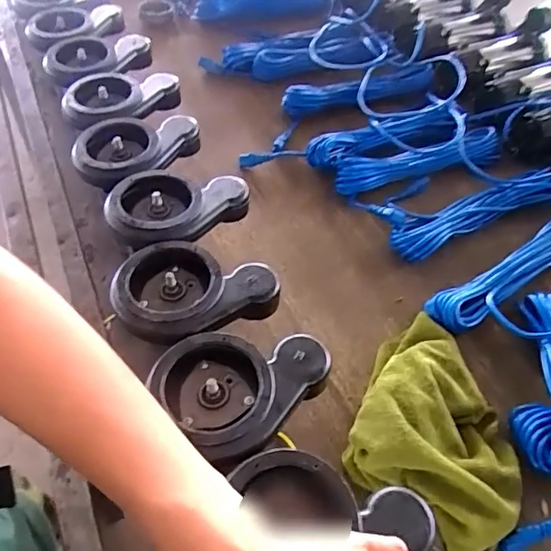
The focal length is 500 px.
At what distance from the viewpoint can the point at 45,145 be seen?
3.126ft

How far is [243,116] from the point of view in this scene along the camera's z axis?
3.511ft

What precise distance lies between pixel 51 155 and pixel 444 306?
29.19 inches

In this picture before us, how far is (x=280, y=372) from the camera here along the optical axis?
0.468 meters

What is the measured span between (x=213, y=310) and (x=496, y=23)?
121.7 cm

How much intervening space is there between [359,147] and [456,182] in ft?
0.628

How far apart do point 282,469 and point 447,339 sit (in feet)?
1.188

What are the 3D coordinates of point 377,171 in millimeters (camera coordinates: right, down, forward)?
(185, -187, 905)

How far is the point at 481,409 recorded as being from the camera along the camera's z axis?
62.1 cm

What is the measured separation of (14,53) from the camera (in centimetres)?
115.0

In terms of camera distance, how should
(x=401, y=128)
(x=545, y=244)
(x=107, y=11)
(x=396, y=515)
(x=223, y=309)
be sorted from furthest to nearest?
(x=401, y=128) > (x=107, y=11) > (x=545, y=244) > (x=223, y=309) > (x=396, y=515)

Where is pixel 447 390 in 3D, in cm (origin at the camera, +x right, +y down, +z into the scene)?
(21.3, 14.3, 62.3)

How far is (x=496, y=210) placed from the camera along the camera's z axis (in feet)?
2.854

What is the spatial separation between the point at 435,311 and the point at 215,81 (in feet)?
2.482

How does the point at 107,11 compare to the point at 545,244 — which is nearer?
the point at 545,244

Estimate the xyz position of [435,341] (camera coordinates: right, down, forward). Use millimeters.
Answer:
(216, 89, 678)

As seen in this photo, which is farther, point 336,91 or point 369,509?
point 336,91

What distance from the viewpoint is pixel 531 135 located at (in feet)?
3.200

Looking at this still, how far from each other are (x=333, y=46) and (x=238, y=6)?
0.304 m

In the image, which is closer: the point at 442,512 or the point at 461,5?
the point at 442,512

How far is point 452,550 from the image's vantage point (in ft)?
1.697

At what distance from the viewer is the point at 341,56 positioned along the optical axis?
1205 mm

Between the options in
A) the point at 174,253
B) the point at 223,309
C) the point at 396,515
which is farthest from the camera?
the point at 174,253
